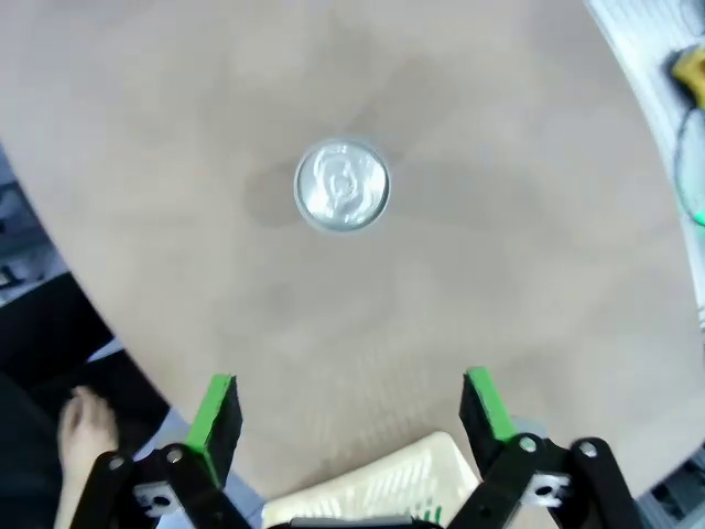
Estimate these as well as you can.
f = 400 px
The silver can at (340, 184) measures 5.1 centimetres across.
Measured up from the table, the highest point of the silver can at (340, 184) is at 12.7 centimetres.
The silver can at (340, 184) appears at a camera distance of 21.1 centimetres.
